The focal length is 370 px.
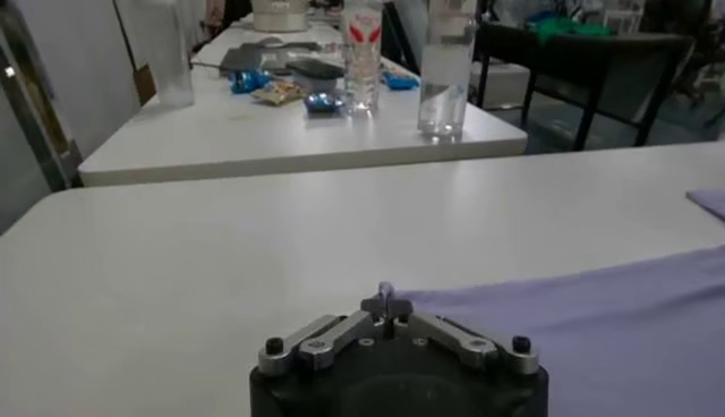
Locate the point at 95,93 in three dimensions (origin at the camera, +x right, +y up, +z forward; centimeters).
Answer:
(-139.0, 62.7, 192.3)

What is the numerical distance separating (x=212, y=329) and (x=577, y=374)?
21.4 cm

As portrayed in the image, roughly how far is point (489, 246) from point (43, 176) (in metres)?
1.80

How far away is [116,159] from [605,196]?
56.3 cm

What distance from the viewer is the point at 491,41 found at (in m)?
2.76

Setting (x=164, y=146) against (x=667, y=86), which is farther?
(x=667, y=86)

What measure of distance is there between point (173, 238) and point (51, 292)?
86mm

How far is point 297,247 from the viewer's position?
30.3cm

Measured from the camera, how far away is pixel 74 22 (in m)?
1.81

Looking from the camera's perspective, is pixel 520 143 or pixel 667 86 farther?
pixel 667 86

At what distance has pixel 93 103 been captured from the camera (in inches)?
74.30

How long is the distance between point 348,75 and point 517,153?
0.30m

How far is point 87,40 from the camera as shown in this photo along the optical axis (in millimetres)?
1907

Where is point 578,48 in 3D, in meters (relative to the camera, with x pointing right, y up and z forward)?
(1.212, 0.933, 2.082)

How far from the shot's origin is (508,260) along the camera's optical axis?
29.4 cm

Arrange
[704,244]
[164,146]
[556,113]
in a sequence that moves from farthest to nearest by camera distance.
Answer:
[556,113] > [164,146] > [704,244]

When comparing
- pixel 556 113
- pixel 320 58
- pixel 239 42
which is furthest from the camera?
pixel 556 113

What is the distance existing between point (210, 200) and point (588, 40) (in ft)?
7.67

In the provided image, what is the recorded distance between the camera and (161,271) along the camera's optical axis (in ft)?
0.90

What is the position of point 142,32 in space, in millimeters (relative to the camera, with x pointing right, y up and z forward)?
(-360, 296, 603)

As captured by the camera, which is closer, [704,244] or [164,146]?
[704,244]

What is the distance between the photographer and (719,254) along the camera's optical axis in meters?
0.30

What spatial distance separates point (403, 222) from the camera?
13.30 inches
